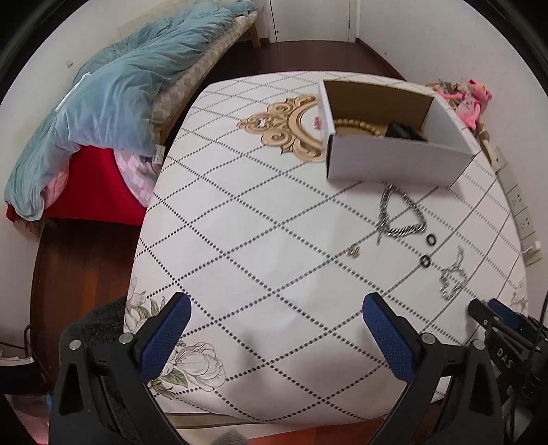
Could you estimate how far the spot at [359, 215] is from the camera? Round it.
8 inches

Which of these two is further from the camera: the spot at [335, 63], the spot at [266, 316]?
The spot at [335, 63]

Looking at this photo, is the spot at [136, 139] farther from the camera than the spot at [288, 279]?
Yes

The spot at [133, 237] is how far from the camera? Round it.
31 inches

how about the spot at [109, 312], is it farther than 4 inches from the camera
Yes

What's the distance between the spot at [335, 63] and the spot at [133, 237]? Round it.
70 inches

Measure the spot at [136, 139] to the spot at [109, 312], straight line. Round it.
12 inches

